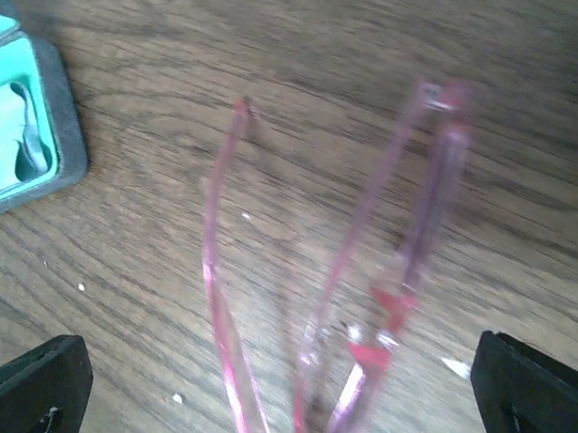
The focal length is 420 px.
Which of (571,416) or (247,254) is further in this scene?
(247,254)

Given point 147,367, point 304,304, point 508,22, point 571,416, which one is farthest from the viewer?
point 147,367

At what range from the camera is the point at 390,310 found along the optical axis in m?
0.152

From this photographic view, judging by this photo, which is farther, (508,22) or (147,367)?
(147,367)

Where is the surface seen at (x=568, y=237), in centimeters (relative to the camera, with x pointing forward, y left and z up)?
(13.3, -8.8, -0.7)

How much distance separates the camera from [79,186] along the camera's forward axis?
19.0cm

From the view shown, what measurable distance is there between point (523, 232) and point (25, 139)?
209mm

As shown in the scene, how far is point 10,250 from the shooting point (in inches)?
8.14

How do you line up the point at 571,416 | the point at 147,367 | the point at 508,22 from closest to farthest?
1. the point at 571,416
2. the point at 508,22
3. the point at 147,367

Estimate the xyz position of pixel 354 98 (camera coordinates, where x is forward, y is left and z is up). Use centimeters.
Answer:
(14.9, -2.3, 4.2)

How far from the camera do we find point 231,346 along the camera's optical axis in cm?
17.3

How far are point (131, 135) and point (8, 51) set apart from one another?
0.220ft

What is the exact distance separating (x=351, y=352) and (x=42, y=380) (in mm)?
109

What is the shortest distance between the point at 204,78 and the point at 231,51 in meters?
0.015

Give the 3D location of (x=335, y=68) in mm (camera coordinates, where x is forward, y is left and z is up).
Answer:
(150, -17, 53)

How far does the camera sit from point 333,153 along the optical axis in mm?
153

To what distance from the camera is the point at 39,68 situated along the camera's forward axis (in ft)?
0.560

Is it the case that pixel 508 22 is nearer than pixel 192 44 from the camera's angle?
Yes

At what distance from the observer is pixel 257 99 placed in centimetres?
16.0

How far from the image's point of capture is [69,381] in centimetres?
8.5

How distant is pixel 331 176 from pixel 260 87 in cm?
4.4

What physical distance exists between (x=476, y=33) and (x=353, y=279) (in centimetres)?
9.2

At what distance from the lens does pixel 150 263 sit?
181 millimetres
